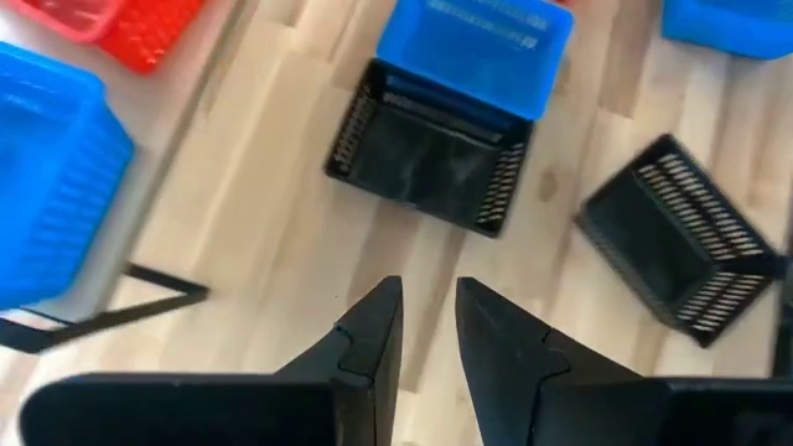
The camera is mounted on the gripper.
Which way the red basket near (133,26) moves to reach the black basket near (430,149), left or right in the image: right.
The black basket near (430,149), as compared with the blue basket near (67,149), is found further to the right in the image.
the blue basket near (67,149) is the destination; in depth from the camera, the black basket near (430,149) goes closer
